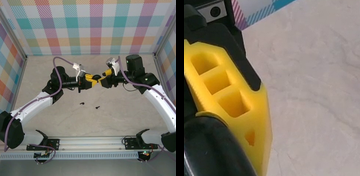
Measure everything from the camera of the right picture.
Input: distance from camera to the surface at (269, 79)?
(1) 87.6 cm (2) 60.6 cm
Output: (2) 60.6 cm
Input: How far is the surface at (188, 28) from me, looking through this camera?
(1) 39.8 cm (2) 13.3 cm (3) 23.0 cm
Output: (2) 13.3 cm
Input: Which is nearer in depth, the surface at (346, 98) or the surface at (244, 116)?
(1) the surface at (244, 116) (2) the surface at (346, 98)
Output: (1) the surface at (244, 116)
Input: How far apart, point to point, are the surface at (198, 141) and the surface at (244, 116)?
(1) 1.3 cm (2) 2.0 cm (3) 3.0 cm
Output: (3) 3.0 cm
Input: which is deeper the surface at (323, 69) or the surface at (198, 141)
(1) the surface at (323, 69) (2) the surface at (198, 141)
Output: (1) the surface at (323, 69)
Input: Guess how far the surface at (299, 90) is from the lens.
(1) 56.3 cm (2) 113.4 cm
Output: (1) 56.3 cm
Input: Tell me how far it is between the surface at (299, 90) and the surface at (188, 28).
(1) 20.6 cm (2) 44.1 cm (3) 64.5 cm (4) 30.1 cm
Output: (2) 44.1 cm
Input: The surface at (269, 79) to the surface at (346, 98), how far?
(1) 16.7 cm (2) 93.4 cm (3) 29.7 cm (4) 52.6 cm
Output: (1) 16.7 cm
